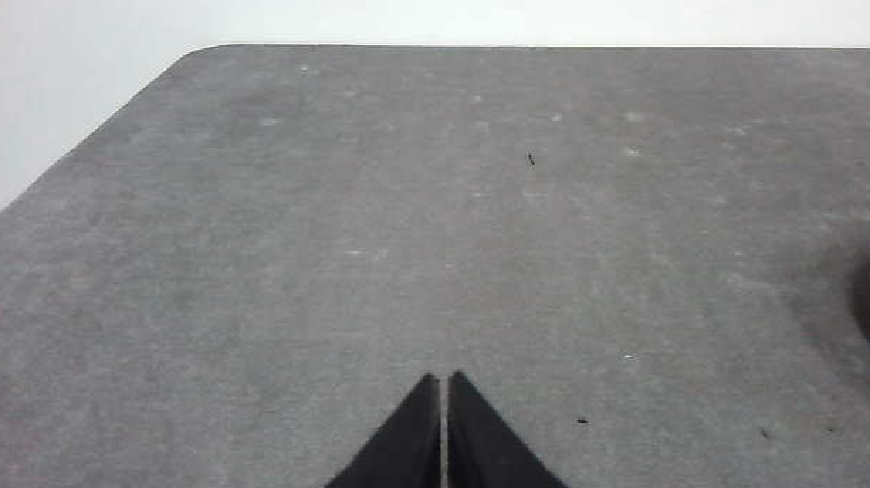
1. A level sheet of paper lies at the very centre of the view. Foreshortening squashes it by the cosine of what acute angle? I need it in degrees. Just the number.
56
